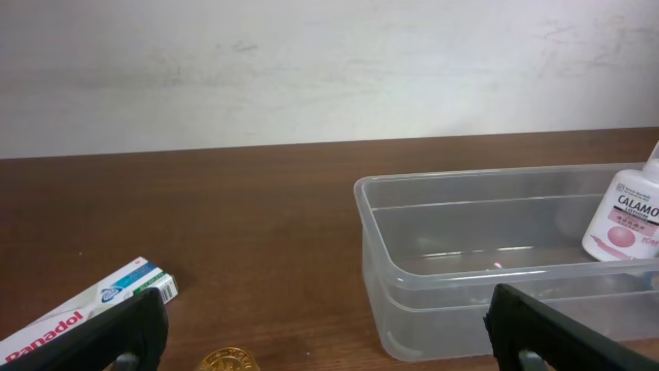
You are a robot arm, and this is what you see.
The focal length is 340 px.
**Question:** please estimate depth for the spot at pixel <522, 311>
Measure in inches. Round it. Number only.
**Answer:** 3

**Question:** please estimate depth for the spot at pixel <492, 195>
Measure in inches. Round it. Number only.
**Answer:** 13

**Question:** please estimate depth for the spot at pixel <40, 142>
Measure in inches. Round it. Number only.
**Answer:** 22

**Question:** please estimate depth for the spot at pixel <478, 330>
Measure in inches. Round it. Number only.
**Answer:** 10

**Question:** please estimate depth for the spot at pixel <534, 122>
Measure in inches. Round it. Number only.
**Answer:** 26

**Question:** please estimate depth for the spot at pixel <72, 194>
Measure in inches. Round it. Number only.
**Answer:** 18

